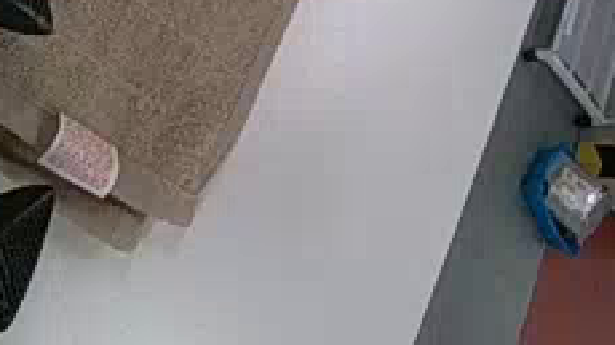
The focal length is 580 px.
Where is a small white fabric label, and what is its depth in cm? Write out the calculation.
Location: (81, 156)
Endpoints: (54, 141), (117, 177)
Apparent size = √((117 - 54)² + (177 - 141)²) = 73 px
Real size ≈ 2.6 cm
Distance = focal length × real size / apparent size = 580 × 2.6 / 73 = 20.7 cm
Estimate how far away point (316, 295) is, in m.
0.29
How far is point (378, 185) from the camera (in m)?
0.31
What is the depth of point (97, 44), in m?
0.22
